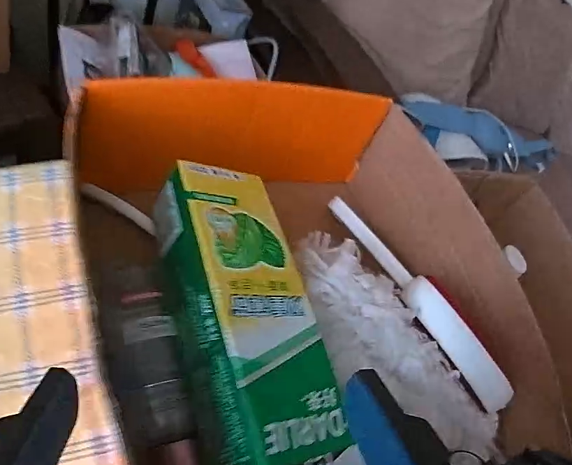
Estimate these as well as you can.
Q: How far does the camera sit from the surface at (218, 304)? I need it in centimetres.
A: about 18.7 centimetres
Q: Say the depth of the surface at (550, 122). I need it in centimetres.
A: about 140.6 centimetres
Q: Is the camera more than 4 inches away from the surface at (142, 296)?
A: yes
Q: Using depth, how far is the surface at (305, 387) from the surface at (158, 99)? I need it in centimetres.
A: about 17.9 centimetres
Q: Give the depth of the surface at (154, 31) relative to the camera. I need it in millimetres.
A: about 659 millimetres
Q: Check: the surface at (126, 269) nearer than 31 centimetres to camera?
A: yes
